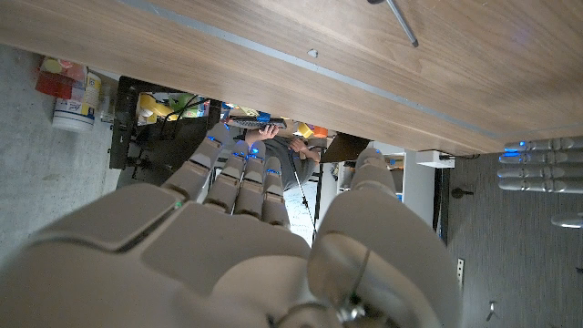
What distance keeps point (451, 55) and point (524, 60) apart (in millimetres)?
70

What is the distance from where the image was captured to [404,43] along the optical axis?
250 mm

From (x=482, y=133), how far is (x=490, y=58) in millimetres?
240

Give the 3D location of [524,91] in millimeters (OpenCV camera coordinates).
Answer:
(316, -96, 270)

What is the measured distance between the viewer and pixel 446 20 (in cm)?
20.8

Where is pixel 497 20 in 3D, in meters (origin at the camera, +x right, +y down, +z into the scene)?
(0.201, -0.131, 0.194)

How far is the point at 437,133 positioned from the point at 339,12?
1.260ft

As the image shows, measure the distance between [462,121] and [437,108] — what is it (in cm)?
6.6

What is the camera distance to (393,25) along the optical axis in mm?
230

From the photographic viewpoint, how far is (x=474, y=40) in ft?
0.72

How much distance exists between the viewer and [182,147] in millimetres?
663

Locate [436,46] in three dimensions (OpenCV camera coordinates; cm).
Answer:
(17.9, -13.5, 24.2)

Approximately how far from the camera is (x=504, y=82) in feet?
0.87

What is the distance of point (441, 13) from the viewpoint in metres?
0.20

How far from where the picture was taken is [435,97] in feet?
1.11

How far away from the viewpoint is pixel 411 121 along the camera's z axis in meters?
0.46
